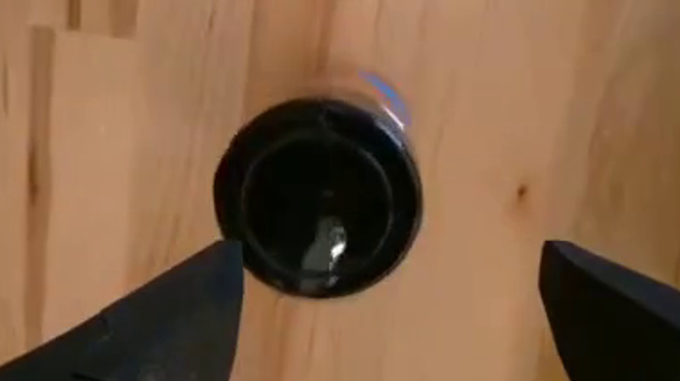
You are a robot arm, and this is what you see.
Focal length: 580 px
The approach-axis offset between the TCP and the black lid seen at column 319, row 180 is 1.4 cm.
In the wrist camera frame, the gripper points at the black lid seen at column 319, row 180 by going up.
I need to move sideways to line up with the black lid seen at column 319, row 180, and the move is 1.5 cm to the left.
